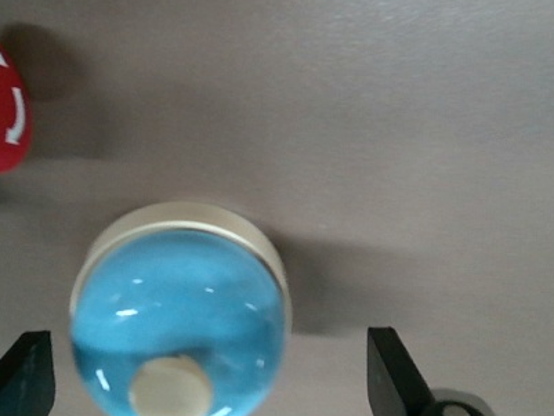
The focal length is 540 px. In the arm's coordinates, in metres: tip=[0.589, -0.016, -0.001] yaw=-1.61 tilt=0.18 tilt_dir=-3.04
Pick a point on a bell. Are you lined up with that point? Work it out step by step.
Bell: at (180, 329)
Going straight down, the gripper lands at: (209, 339)
Gap right in the picture ≈ -0.006 m
Gap up in the picture ≈ 0.024 m
Picture right, in the arm's axes = (cos(yaw), sin(yaw)) = (cos(-1.61), sin(-1.61)) = (-0.039, -0.999)
Picture up, in the arm's axes = (-sin(yaw), cos(yaw)) = (0.999, -0.039)
Move = gap right * picture right + gap up * picture up = -0.006 * (-0.039, -0.999) + 0.024 * (0.999, -0.039) = (0.024, 0.005) m
Goal = tip + move = (0.589, -0.016) + (0.024, 0.005) = (0.613, -0.011) m
Length of the move = sqrt(0.024^2 + 0.005^2) = 0.025 m
Lined up (within 0.02 m)? 0.025 >= 0.02, so no
